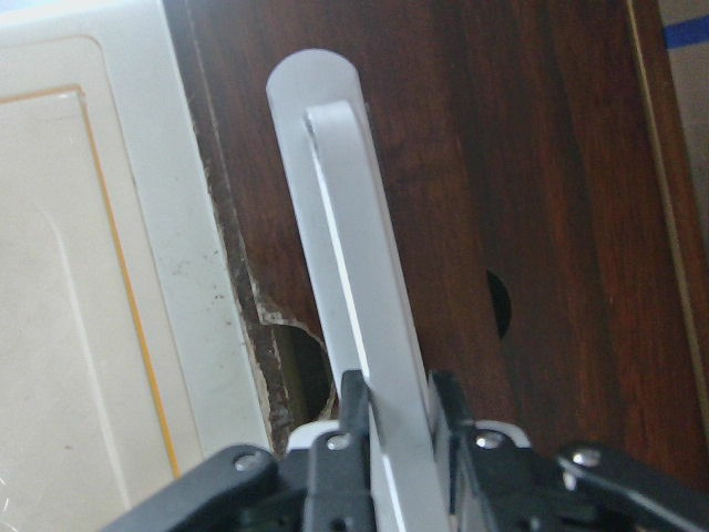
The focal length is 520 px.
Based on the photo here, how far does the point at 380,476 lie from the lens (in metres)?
0.153

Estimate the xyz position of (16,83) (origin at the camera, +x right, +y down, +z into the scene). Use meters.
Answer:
(-0.138, -0.072, 0.205)

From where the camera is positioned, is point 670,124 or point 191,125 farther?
point 670,124

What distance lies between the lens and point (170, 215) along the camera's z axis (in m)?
0.212

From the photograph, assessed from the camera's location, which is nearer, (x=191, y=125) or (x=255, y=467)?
(x=255, y=467)

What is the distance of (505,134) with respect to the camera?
0.222 m

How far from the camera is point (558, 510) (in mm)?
80

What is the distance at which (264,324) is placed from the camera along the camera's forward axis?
21.1 centimetres

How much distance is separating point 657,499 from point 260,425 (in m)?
0.162

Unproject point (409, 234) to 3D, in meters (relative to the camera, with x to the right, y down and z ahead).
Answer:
(0.015, -0.010, 0.173)

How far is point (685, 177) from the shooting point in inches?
9.13

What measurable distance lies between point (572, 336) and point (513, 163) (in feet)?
0.263

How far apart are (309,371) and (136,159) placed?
0.112m

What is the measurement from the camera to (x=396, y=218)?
173 millimetres

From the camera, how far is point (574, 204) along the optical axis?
22.7 cm

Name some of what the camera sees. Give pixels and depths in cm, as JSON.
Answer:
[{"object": "white bar", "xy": [355, 277], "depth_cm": 14.0}]

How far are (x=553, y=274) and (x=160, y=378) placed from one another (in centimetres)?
17.3
